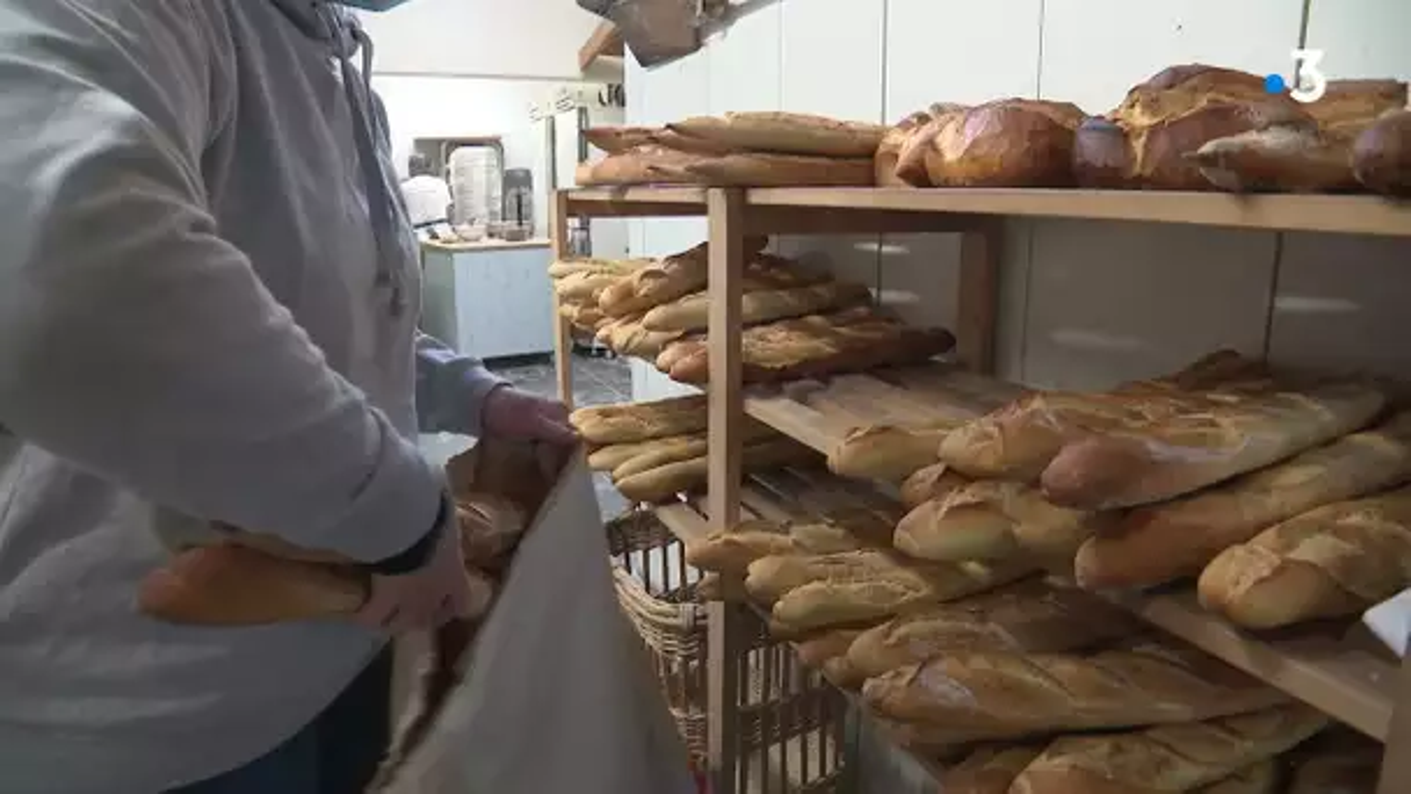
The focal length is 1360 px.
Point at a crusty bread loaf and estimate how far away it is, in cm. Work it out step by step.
Position in the image: (1064, 690)
Opposite edges: (864, 695), (1282, 695)
Size in the image = 1282 - 864 = 418 px
Real size: about 38.7 cm
Depth = focal length * real size / size in the image = 1360 * 38.7 / 418 = 125.9 cm
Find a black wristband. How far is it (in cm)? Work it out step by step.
Position in the image: (416, 549)
Opposite edges: (381, 574), (451, 511)
Size in the image = sqrt((451 - 381)^2 + (574 - 511)^2) = 94 px
Real size: about 8.0 cm
Depth = focal length * real size / size in the image = 1360 * 8.0 / 94 = 115.7 cm
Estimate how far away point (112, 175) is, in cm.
95.2
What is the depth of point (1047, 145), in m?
1.328
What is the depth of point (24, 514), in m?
1.148
